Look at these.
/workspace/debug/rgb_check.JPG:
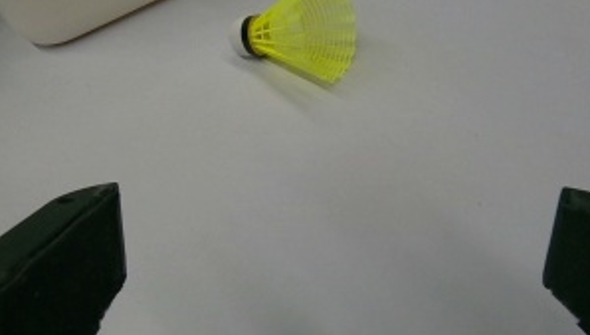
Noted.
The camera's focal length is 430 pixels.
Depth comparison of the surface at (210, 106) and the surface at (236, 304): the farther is the surface at (210, 106).
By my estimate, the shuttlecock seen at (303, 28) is 26.1 cm from the camera.
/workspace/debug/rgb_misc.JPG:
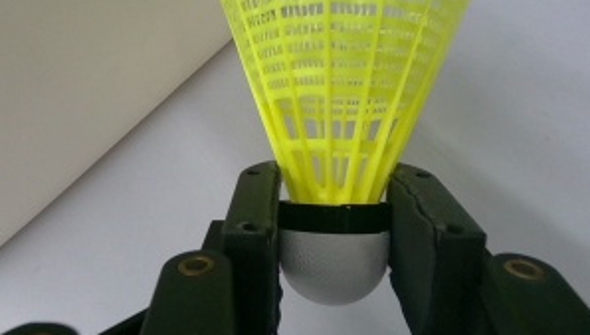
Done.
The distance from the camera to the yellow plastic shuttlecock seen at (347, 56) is 8.3 cm.
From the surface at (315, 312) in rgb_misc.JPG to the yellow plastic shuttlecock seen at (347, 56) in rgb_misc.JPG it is 9.3 cm.
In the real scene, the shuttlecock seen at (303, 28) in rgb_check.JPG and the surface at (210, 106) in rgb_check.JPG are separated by 7.4 cm, point to point.
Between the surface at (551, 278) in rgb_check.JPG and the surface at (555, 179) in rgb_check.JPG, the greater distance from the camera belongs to the surface at (555, 179) in rgb_check.JPG.
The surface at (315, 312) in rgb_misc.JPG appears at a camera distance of 14.5 cm.
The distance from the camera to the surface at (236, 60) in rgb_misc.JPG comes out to 18.0 cm.
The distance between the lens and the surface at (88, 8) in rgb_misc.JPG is 11.7 cm.
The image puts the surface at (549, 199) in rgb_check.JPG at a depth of 19.1 cm.
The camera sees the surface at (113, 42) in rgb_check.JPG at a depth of 33.6 cm.
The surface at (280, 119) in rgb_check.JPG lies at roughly 25.0 cm from the camera.
